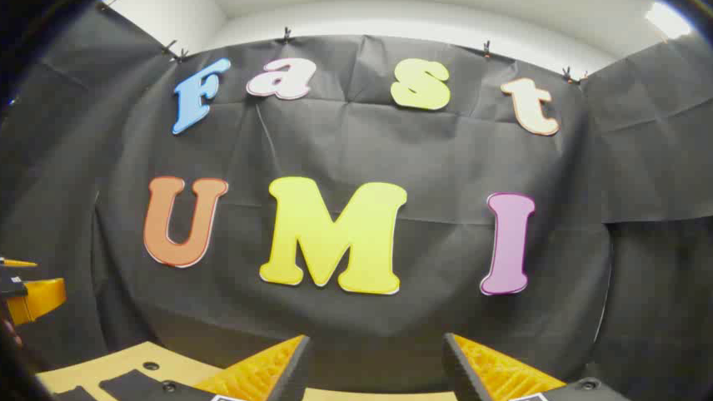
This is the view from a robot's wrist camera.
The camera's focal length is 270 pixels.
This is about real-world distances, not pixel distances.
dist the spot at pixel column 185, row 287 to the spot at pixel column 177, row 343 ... 205 mm
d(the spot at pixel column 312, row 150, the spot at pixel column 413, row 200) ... 310 mm
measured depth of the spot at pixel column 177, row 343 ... 527 mm
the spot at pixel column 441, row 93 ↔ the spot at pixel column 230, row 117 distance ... 671 mm
